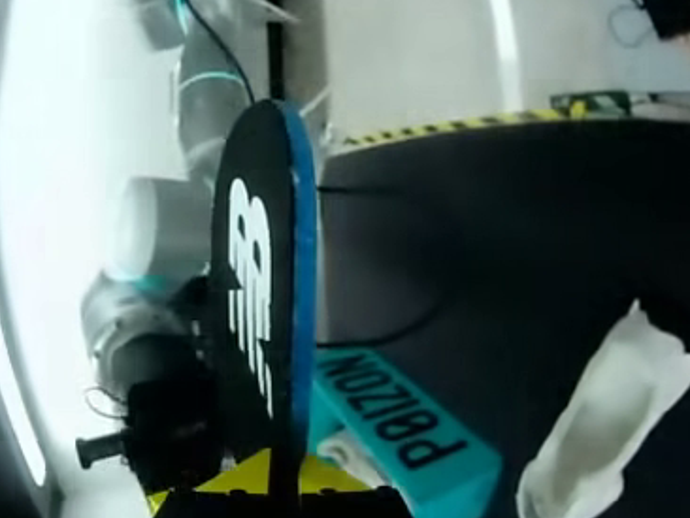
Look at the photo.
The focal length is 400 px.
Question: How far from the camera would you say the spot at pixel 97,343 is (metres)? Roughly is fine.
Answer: About 0.28m.

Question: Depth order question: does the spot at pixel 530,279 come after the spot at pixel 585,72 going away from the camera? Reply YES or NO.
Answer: NO.

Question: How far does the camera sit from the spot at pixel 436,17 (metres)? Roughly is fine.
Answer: About 1.49m.

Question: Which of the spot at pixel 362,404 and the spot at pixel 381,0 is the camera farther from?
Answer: The spot at pixel 381,0.

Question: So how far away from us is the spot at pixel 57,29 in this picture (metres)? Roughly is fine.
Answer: About 2.09m.

